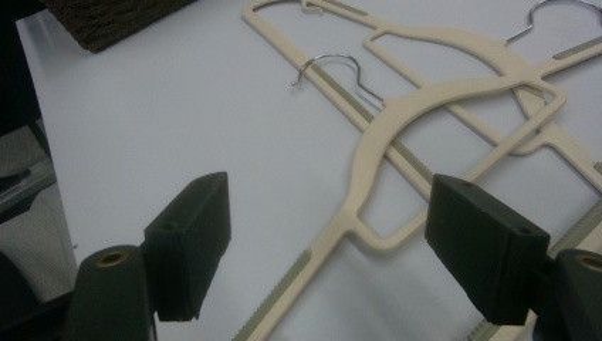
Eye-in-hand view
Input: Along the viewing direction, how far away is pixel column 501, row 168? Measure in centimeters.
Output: Approximately 17.2 cm.
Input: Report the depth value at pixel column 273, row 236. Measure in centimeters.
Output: Around 17.5 cm.
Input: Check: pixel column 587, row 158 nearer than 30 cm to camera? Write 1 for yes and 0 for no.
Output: 1
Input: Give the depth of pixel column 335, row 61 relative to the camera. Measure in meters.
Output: It's about 0.251 m away.
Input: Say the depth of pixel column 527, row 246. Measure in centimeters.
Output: It's 6.6 cm away.
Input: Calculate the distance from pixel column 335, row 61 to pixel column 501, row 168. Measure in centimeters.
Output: Looks like 14.5 cm.
